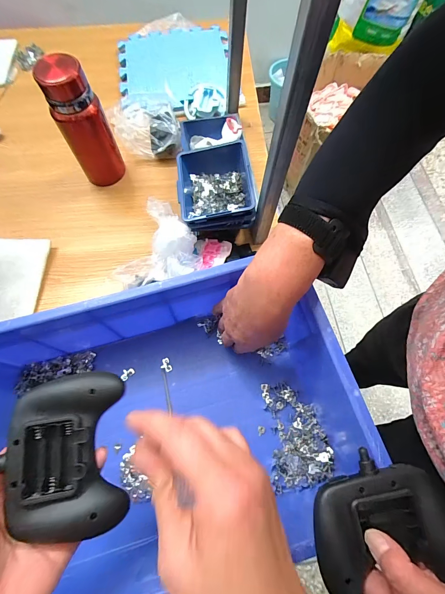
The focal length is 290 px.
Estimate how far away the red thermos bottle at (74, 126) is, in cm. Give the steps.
Edge pixels: (48, 54), (113, 184)
Actual span ≈ 26.8 cm
Span in the image = √((113 − 48)² + (184 − 54)²) = 145 px
Depth = focal length × actual span / span in the image = 290 × 26.8 / 145 = 53.6 cm
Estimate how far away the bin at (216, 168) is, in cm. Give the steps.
Edge pixels: (216, 147), (216, 230)
Actual span ≈ 15.0 cm
Span in the image = 230 − 147 = 83 px
Depth = focal length × actual span / span in the image = 290 × 15.0 / 83 = 52.4 cm
